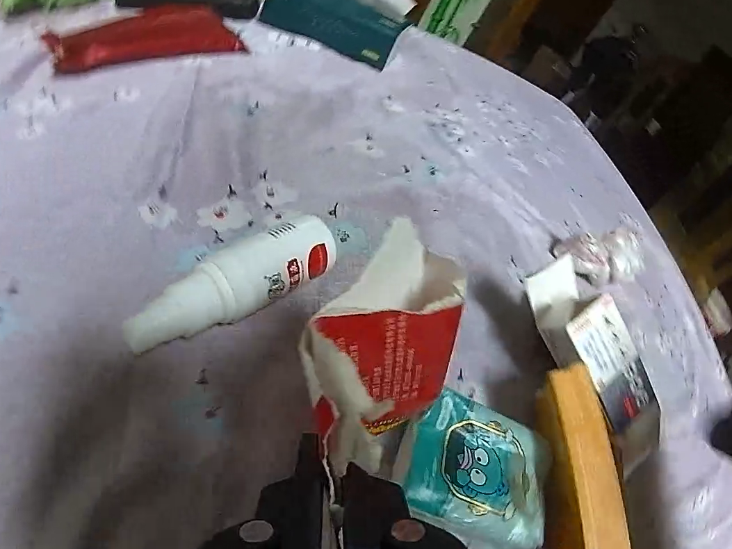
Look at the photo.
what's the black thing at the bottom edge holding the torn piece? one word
Gripper
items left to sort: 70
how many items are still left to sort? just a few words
70 items left
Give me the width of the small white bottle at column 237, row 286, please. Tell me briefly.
Somewhere near 31 mm.
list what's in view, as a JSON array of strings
["white bottle", "torn red and white packaging", "teal packet with cartoon face", "orange-yellow block-like object", "open white and dark carton", "crumpled clear wrapper", "red packet", "dark teal box", "floral cloth", "black gripper"]
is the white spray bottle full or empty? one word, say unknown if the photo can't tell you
Unknown
